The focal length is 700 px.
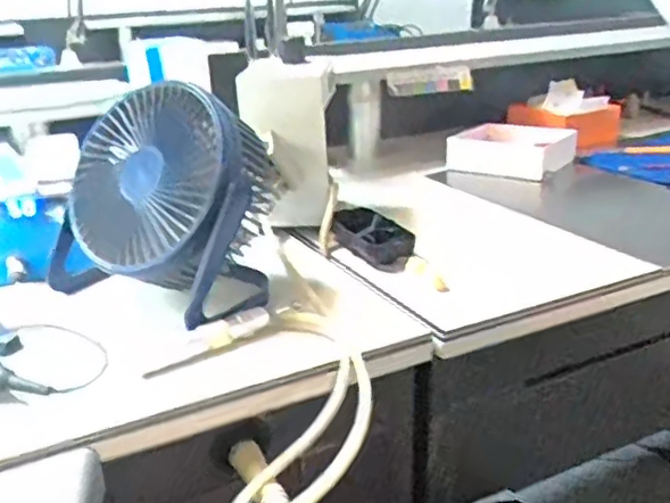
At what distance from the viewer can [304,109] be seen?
26.81 inches

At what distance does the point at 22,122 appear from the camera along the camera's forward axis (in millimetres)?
766

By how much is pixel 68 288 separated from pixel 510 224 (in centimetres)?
47.0

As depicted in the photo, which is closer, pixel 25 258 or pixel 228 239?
pixel 228 239

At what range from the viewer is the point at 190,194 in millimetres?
519

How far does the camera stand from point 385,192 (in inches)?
34.79

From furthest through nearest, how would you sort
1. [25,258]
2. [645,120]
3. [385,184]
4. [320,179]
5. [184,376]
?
[645,120]
[385,184]
[320,179]
[25,258]
[184,376]

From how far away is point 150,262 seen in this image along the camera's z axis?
0.529 meters

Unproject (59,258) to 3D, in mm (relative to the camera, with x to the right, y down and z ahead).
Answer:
(-241, 6, 599)

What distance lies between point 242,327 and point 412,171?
0.519m

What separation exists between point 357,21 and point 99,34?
894 millimetres

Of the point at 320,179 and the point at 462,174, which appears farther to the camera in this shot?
the point at 462,174

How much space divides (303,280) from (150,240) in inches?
5.80

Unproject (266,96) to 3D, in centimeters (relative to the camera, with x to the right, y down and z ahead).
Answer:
(-6.6, -15.0, 67.1)

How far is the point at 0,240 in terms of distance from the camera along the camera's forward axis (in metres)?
0.622

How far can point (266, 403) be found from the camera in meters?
0.480

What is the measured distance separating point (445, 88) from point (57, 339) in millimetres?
675

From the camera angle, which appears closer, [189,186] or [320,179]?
[189,186]

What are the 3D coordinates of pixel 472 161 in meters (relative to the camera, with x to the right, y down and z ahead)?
(0.182, -0.120, 0.940)

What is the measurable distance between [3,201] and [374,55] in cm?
67.0

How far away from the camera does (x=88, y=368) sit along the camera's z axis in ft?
1.579

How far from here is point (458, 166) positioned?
95.1cm

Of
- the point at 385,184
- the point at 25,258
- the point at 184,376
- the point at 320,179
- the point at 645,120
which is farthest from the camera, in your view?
the point at 645,120
